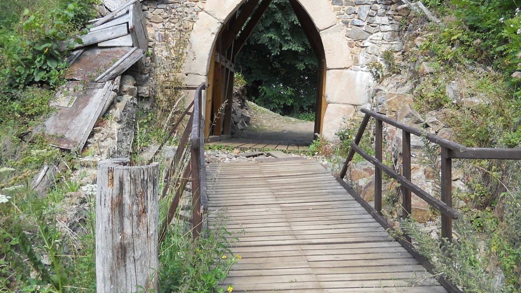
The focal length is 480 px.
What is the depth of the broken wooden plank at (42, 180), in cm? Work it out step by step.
Edge pixels: (55, 164), (35, 191)
Physical span ≈ 30.7 cm
Span in pixels = √((55 − 35)² + (191 − 164)²) = 34 px
Depth = focal length × physical span / span in pixels = 480 × 30.7 / 34 = 433.4 cm
